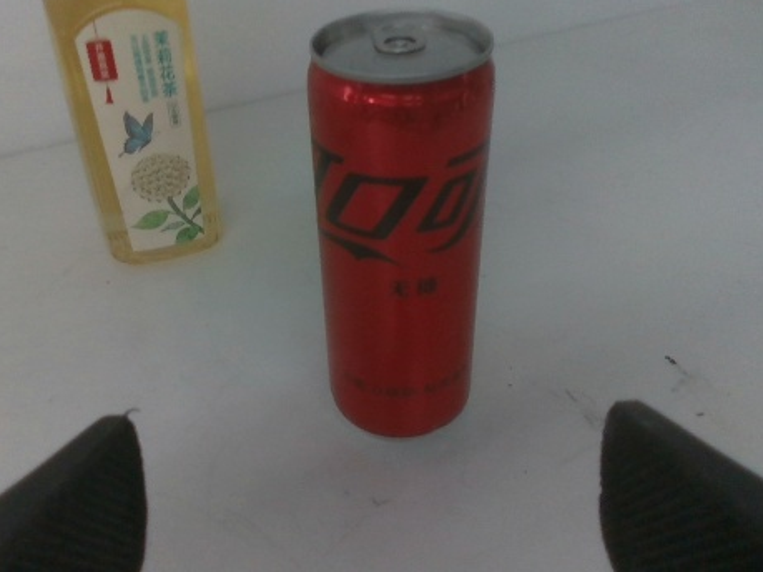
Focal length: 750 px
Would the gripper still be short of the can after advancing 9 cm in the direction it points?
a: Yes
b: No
a: Yes
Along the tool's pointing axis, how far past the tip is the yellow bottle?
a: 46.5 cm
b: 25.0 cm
b: 25.0 cm
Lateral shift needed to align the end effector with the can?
1.4 cm right
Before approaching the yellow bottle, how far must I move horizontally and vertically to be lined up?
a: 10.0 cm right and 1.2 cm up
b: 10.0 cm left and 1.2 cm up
b: 10.0 cm left and 1.2 cm up
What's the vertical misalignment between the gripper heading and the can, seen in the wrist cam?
0.4 cm up
